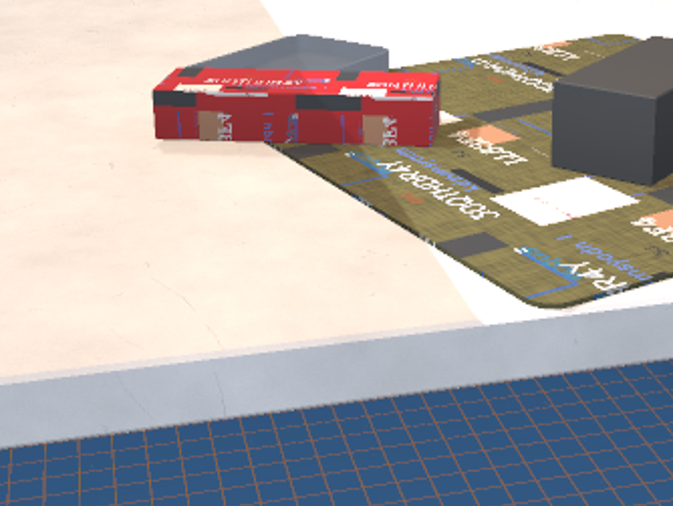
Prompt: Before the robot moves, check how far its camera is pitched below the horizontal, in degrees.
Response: 23

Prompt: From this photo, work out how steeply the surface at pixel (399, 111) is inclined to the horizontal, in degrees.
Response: 90

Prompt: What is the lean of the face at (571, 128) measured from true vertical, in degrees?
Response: 0

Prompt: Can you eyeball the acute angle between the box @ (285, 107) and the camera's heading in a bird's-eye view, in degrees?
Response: 80

